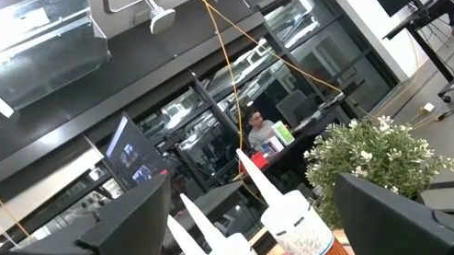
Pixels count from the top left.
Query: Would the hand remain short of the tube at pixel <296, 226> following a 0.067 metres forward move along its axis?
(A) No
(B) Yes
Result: B
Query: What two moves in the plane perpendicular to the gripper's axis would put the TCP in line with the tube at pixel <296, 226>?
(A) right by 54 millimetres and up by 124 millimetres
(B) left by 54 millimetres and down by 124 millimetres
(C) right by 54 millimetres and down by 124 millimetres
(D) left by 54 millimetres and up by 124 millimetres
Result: C
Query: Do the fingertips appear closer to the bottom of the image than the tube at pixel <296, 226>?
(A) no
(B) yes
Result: A
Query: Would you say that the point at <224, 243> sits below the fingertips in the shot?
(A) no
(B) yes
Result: B
